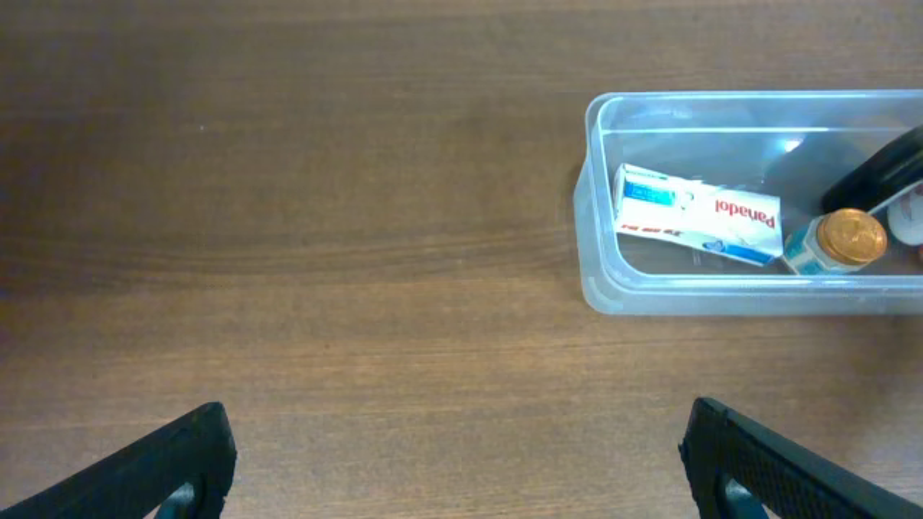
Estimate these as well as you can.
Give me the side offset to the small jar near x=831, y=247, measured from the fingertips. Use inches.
10 inches to the right.
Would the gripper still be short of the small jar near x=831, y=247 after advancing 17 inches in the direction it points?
No.
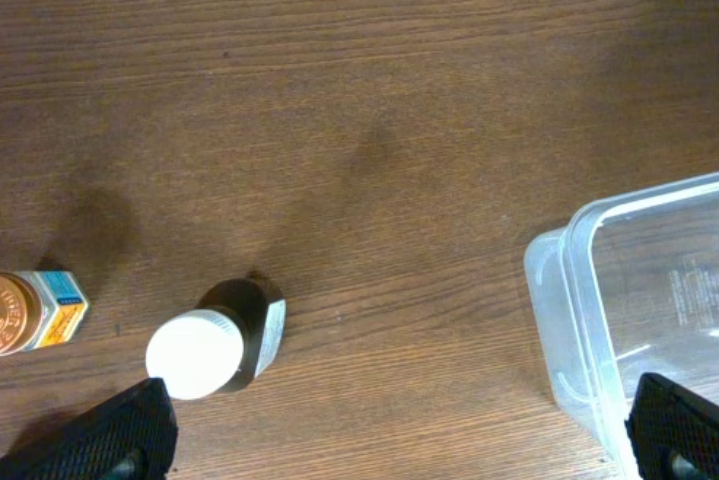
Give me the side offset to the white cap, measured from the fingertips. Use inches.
3 inches to the left.
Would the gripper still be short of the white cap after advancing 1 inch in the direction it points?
Yes.
